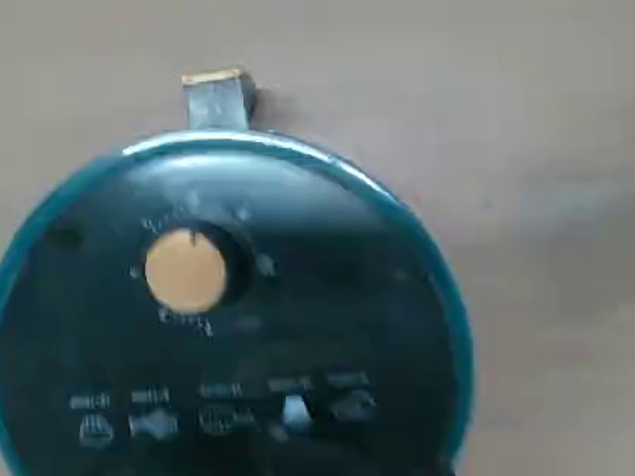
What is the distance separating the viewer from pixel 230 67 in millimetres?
486

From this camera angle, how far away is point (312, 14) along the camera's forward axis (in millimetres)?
482

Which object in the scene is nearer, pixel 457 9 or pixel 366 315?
pixel 366 315

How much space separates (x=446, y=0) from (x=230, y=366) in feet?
1.202

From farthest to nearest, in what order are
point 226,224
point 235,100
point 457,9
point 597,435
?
point 597,435 > point 457,9 > point 235,100 > point 226,224

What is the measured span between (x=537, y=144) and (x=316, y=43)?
0.197 metres

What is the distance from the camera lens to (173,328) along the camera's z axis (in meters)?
0.235

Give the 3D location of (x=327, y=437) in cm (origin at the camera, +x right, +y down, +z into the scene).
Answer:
(0.4, 8.4, 23.9)

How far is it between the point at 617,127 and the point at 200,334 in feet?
1.323

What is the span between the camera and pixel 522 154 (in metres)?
0.488

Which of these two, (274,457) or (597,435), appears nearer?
(274,457)

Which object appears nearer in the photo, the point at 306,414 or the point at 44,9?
the point at 306,414

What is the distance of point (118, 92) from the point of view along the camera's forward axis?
0.490 meters

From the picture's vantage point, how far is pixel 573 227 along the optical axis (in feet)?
1.616

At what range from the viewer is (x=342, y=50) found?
484mm

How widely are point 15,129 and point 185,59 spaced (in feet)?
0.509

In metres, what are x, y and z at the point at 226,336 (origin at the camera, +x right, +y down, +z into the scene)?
(-0.037, 0.040, 0.235)

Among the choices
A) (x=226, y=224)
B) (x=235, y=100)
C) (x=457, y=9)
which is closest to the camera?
(x=226, y=224)

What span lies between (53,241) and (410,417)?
0.162 meters

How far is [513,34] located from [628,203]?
16.7 cm

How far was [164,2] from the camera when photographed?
483 mm

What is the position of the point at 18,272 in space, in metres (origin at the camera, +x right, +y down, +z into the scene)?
(-0.122, 0.014, 0.235)

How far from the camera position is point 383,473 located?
0.241 metres
